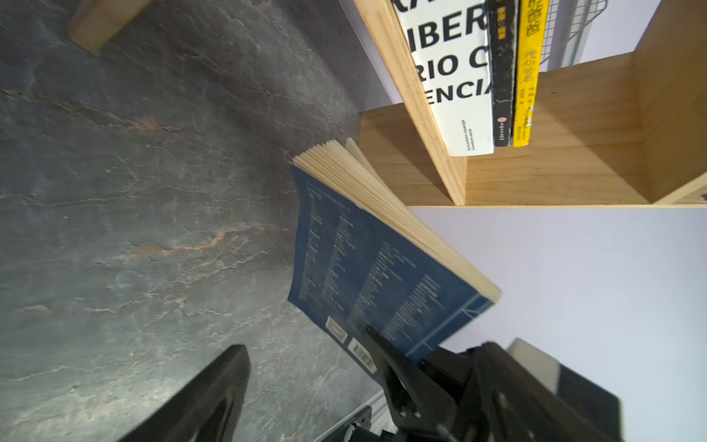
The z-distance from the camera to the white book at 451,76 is 163 mm.
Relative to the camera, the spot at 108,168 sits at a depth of 191 mm.
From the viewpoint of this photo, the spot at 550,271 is 666 mm away.
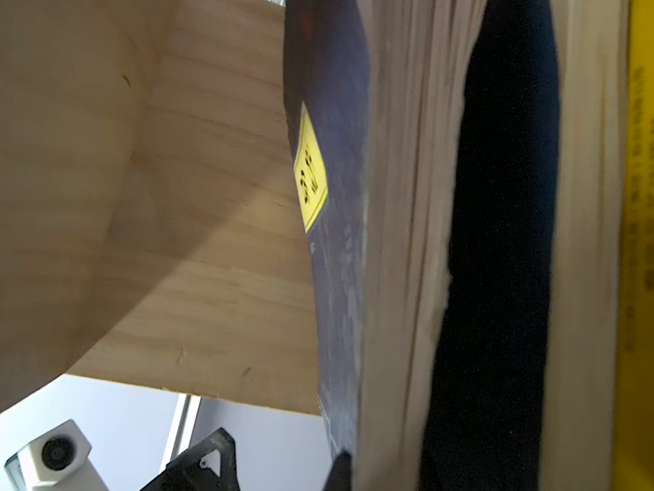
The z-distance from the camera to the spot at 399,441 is 73 mm.
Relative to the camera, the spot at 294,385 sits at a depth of 261 mm.
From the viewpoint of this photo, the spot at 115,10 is 174 mm away.
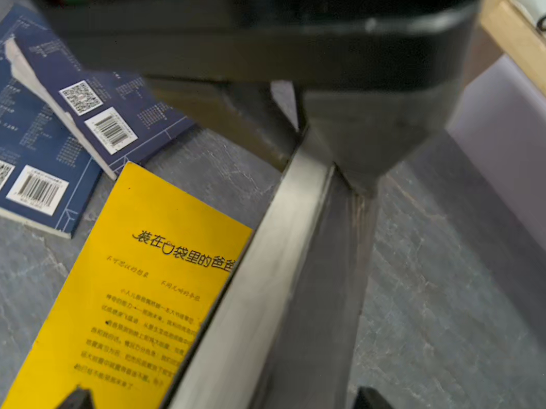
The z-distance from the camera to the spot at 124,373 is 205 mm.
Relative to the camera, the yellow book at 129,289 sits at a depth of 226 mm.
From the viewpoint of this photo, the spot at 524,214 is 579 mm away.
